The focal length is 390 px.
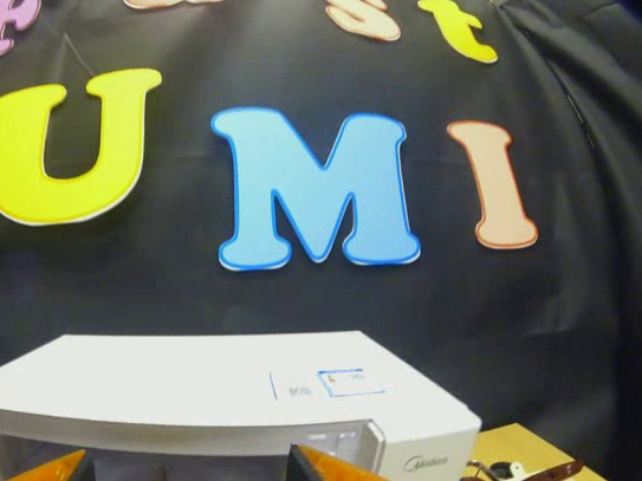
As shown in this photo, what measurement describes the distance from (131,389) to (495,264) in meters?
0.67

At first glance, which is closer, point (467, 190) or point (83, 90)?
point (83, 90)

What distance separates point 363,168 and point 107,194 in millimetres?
419

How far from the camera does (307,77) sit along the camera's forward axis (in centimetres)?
64.4

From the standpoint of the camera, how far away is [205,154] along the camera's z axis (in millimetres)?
563

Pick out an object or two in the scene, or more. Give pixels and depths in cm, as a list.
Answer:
- microwave oven (208, 396): 25.0 cm

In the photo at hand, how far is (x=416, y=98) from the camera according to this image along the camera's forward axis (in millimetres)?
707

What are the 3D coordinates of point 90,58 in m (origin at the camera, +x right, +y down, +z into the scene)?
(-0.375, -0.409, 0.534)

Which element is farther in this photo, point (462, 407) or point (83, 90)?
point (83, 90)

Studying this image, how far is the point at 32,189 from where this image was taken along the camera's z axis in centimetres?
46.3

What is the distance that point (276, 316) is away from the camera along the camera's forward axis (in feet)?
1.83

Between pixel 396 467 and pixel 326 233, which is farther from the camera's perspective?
pixel 326 233

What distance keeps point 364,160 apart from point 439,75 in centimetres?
34.0

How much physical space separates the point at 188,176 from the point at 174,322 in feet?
0.84

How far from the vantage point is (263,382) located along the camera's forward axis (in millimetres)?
294

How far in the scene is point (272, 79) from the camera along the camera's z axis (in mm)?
623

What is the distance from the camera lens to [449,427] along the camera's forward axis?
0.718ft

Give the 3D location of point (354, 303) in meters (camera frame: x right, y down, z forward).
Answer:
(0.055, 0.110, 0.598)
